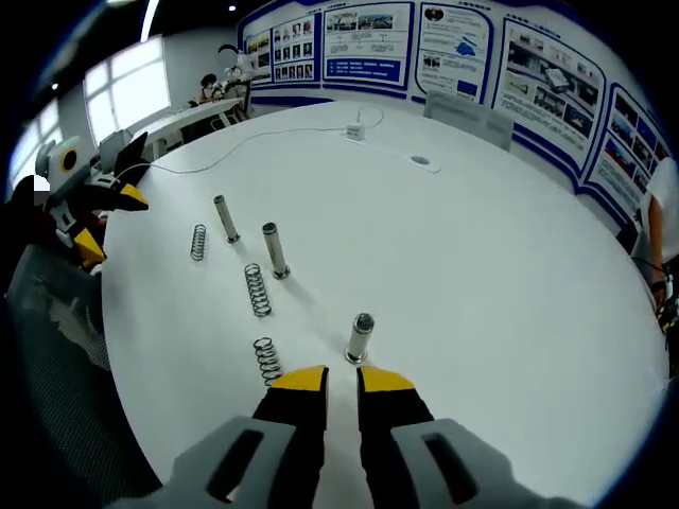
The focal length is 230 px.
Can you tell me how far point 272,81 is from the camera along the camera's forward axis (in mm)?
2666

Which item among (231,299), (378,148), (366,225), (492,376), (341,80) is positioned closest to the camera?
(492,376)

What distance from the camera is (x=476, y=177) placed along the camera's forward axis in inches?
15.50

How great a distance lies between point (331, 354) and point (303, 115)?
811 millimetres

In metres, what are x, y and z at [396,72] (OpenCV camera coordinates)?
(0.514, -1.860, 1.566)

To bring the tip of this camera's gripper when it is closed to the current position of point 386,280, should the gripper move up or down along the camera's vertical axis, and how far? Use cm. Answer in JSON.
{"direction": "up", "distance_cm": 4.5}

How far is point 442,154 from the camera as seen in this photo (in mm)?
461

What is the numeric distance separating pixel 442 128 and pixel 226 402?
0.942 m

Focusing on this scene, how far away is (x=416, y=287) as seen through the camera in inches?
8.03

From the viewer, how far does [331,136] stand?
48.7cm

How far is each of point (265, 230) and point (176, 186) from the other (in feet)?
1.167

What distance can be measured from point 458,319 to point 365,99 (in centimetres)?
263.0

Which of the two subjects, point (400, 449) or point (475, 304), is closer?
point (400, 449)

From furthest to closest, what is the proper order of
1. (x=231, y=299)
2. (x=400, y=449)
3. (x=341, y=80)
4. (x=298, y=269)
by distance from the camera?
(x=341, y=80)
(x=298, y=269)
(x=231, y=299)
(x=400, y=449)

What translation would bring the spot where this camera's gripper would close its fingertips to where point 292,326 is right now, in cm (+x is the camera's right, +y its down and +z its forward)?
(-4.6, -1.0, 4.9)

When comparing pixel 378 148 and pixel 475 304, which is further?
pixel 378 148

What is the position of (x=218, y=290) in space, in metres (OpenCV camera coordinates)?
(-0.122, 0.027, 0.193)

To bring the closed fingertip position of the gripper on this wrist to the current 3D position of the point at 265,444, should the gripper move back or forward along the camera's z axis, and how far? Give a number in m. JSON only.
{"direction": "back", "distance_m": 0.079}

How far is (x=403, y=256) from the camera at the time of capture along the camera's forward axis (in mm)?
230

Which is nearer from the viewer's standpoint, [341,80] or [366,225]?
[366,225]

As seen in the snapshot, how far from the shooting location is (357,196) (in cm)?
30.1

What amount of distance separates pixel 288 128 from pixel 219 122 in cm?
187.7

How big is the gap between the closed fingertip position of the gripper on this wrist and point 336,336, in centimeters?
4.6

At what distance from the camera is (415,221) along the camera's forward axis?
0.272 m

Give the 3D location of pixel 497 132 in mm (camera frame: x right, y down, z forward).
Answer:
(675, -575, 691)

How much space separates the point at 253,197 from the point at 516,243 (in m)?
0.392

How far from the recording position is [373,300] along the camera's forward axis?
0.194 m
